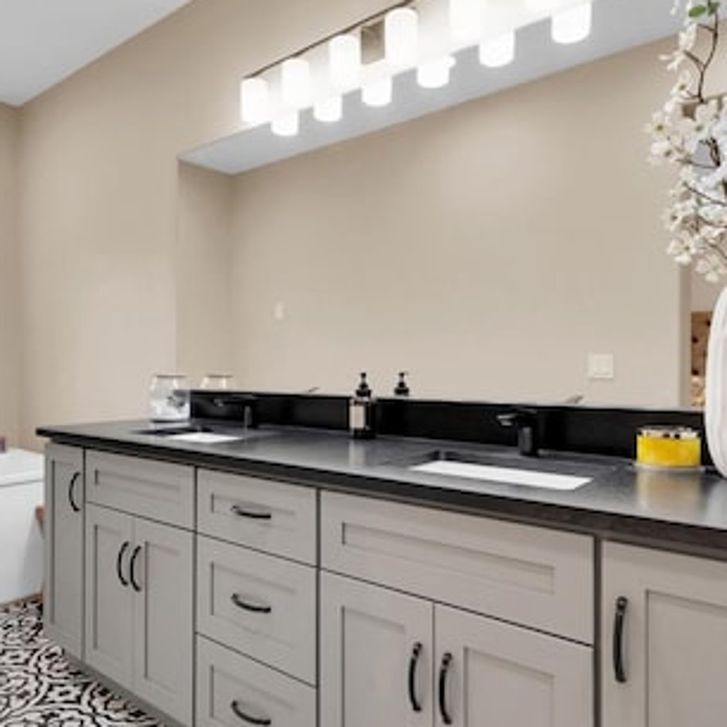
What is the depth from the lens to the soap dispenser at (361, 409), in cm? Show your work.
Edge pixels: (361, 372), (361, 438)
Physical size across the view ≈ 21.9 cm
Apparent size = 438 − 372 = 66 px
Focal length ≈ 670 px
Depth = focal length × physical size / apparent size = 670 × 21.9 / 66 = 222.3 cm
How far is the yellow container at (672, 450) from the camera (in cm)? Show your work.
Edge pixels: (635, 447), (702, 447)
Physical size across the view ≈ 15.5 cm
Apparent size = 702 − 635 = 67 px
Depth = focal length × physical size / apparent size = 670 × 15.5 / 67 = 155.0 cm
